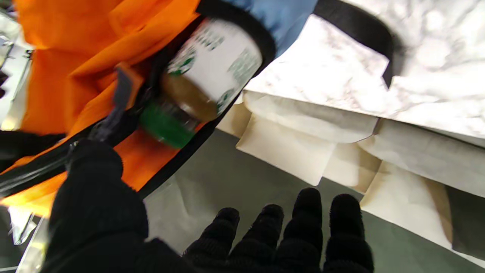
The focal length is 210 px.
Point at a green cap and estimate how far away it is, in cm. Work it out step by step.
Pixel: (162, 126)
Edge pixels: (143, 111), (186, 143)
Span in pixels = sqrt((186 - 143)^2 + (143 - 111)^2) = 54 px
Physical span: about 3.6 cm
Distance = focal length * physical span / span in pixels = 210 * 3.6 / 54 = 14.0 cm
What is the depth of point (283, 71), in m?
0.391
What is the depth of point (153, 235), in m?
0.748
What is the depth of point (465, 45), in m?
0.195
